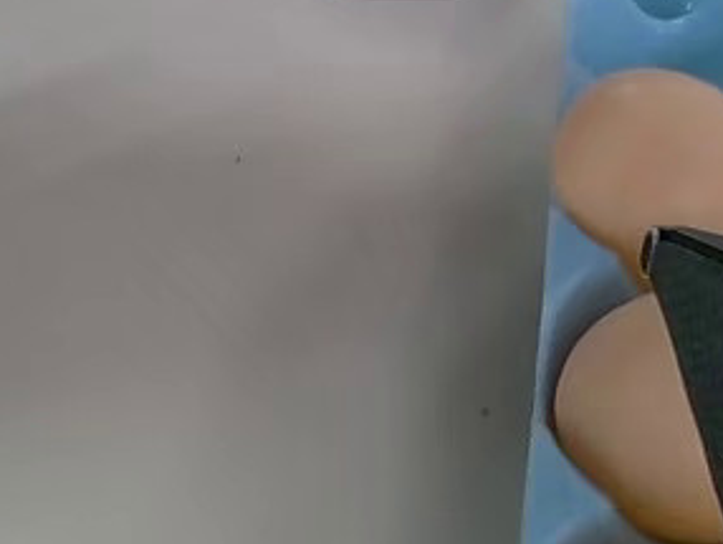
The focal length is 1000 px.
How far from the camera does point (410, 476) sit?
20.1 cm

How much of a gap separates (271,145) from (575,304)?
9.8 cm

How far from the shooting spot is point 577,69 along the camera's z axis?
23.5 cm

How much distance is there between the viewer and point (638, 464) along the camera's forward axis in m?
0.174

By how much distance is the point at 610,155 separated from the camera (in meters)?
0.199

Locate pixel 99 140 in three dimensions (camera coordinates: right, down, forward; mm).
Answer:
(-68, -34, 254)

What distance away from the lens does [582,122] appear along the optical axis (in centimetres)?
20.4

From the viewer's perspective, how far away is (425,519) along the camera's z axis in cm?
19.5

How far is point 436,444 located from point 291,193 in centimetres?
7.3

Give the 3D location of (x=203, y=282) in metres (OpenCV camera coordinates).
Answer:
(-0.036, 0.002, 0.227)

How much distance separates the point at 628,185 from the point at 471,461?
0.062m

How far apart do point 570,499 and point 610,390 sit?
0.074ft

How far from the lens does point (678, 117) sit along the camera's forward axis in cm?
19.7

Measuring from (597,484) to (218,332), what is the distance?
0.280 feet

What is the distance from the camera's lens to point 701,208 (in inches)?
7.69

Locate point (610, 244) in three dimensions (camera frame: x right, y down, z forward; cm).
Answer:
(4.8, -0.6, 19.9)

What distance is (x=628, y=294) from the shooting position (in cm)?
19.5
